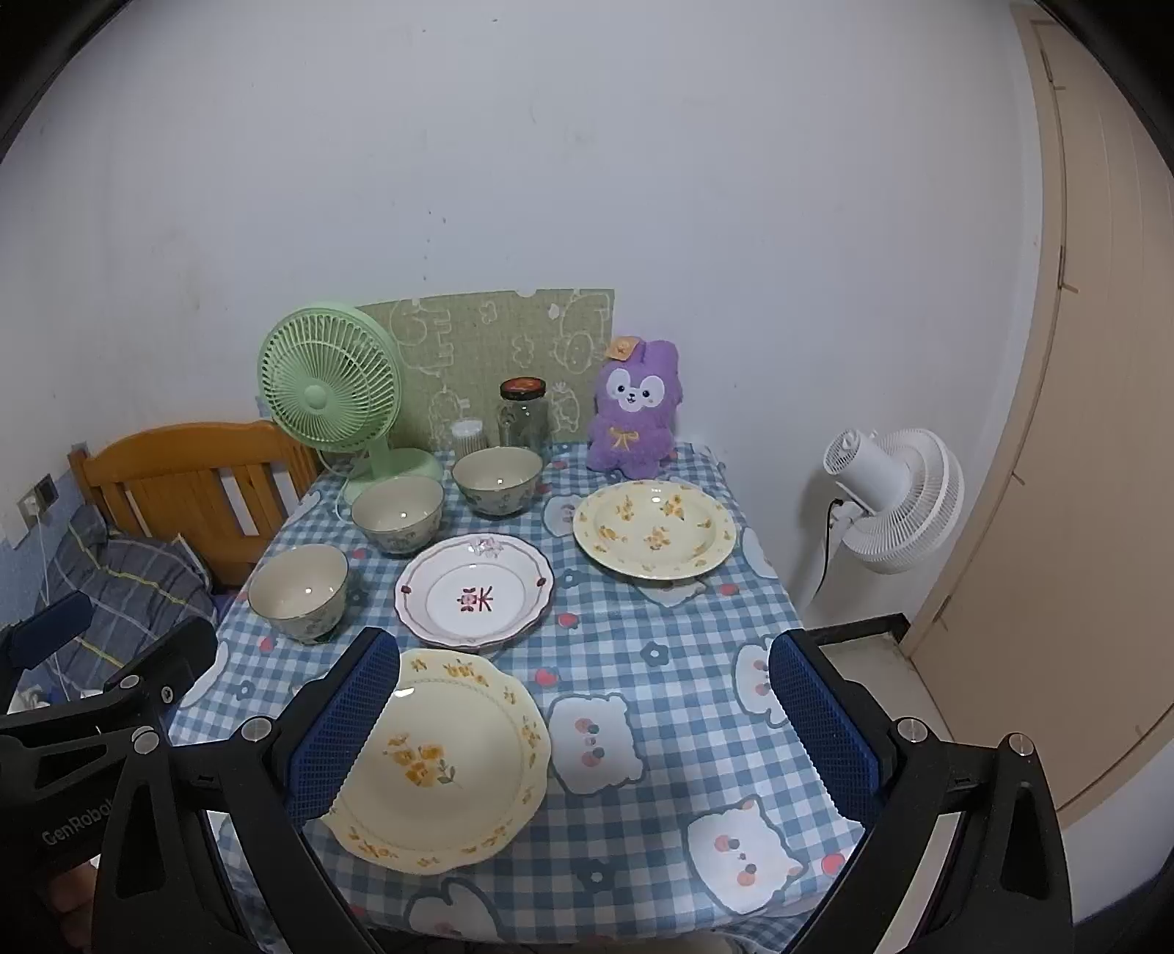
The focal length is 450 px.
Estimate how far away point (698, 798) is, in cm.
30.9
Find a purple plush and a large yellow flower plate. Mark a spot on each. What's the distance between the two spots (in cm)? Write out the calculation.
Purple plush: at (637, 392), depth ≈ 67.6 cm
Large yellow flower plate: at (642, 528), depth ≈ 60.8 cm
Difference across the image ≈ 20.4 cm
Depth difference = 67.6 − 60.8 = 6.8 cm
Total distance = √(difference across the image² + depth difference²) = √(20.4² + 6.8²) = 21.5 cm
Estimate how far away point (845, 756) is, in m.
0.067
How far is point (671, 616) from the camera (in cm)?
48.1
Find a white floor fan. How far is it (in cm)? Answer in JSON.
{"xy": [902, 485], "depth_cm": 66.5}
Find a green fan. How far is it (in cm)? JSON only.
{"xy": [328, 365], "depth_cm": 47.3}
